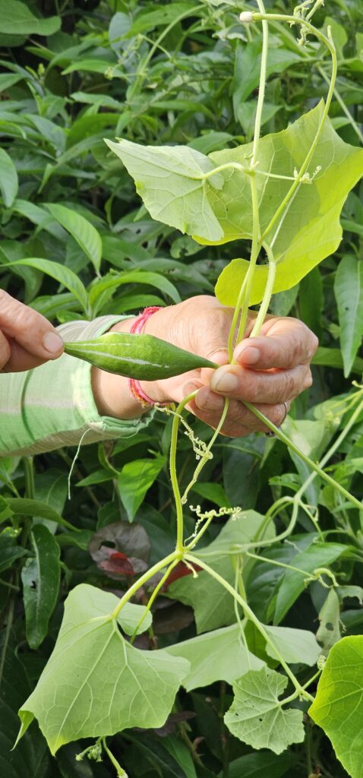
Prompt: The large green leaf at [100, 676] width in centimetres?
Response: 13.4 cm

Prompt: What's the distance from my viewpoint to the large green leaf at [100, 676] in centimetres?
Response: 103.2 cm

